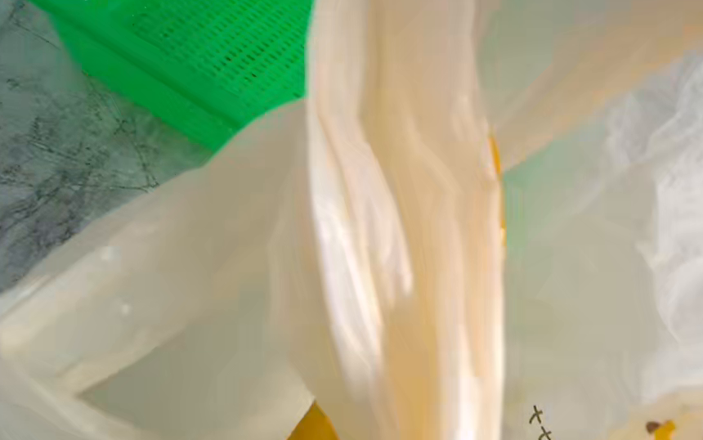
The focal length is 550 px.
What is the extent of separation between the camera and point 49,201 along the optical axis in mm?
366

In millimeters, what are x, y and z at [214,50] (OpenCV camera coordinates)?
(-102, -124, 453)

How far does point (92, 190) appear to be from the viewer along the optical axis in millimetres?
375

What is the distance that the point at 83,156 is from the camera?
38.6 centimetres

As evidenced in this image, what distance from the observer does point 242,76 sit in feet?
1.459

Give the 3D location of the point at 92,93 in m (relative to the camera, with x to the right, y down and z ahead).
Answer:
(-0.172, -0.081, 0.411)

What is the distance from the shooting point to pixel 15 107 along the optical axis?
0.395 meters

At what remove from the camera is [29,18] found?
1.424 ft

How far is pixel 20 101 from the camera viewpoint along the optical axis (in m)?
0.397

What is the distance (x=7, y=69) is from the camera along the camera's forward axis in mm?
408

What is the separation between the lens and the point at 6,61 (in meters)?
0.411

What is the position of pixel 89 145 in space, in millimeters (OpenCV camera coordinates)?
(-166, -46, 391)
